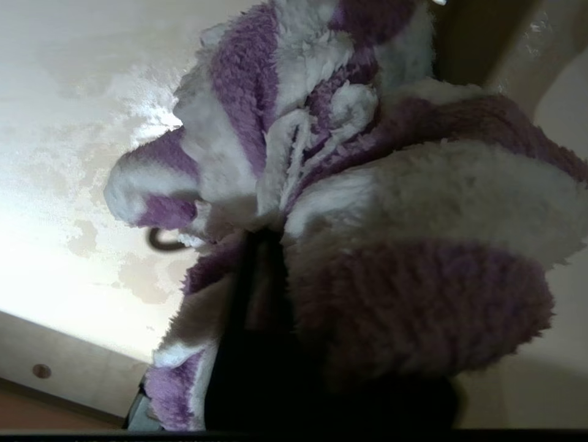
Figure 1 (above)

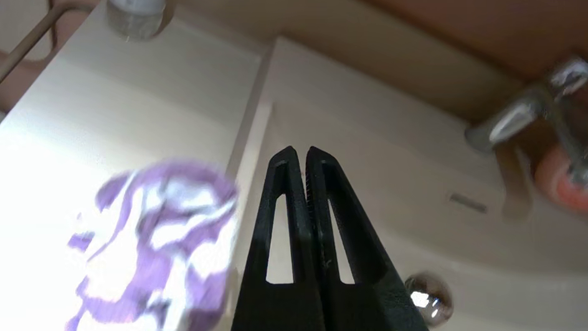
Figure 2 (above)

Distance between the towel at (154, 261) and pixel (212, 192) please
Roughly 72 mm in a straight line.
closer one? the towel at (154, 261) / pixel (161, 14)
The towel at (154, 261) is closer to the camera.
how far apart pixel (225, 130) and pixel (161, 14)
170 mm
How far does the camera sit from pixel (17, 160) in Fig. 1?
It's about 197 mm away.
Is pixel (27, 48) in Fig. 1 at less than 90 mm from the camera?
Nope
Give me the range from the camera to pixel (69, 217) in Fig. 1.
207 mm or so.
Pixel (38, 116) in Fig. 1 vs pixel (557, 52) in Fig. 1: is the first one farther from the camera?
Nope
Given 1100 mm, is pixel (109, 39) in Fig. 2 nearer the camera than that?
Yep
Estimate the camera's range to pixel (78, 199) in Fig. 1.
Looks like 205 mm.
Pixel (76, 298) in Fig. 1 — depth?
Approximately 220 mm.
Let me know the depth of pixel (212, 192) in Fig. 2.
Looks like 308 mm.
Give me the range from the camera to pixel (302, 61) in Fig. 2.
It's 504 mm away.
